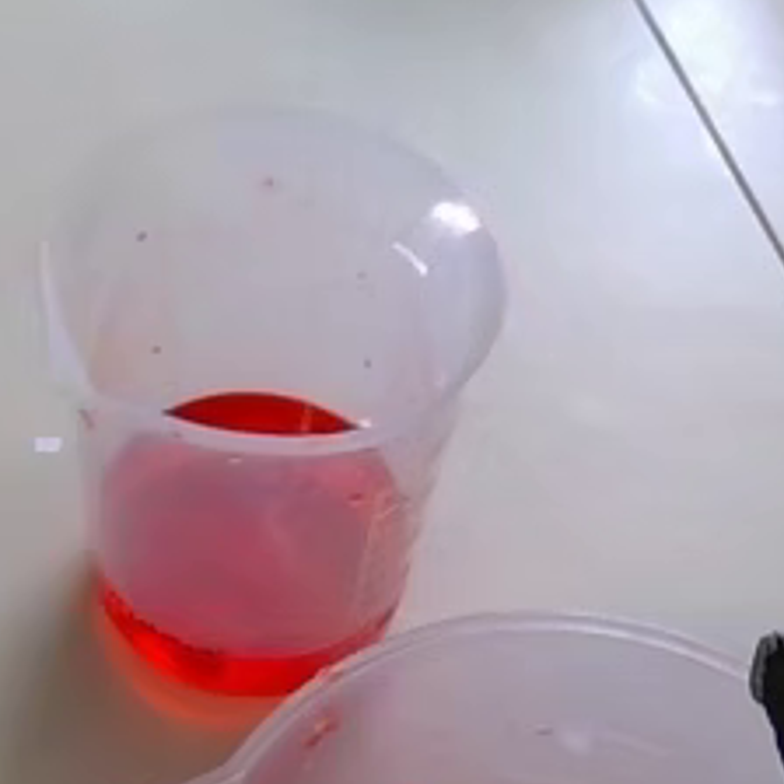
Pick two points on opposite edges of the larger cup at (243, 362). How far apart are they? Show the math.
Real size ≈ 10.7 cm
Edge pixels: (139, 650), (331, 121)
Apparent size = √((331 - 139)² + (650 - 121)²) = 563 px
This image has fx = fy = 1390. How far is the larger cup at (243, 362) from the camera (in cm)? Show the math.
Depth = focal length × real size / apparent size = 1390 × 10.7 / 563 = 26.4 cm
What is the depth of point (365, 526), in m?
0.243
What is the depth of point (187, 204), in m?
0.254
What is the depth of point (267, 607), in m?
0.255
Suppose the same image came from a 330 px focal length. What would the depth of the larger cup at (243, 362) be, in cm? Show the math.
Depth = focal length × real size / apparent size = 330 × 10.7 / 563 = 6.3 cm
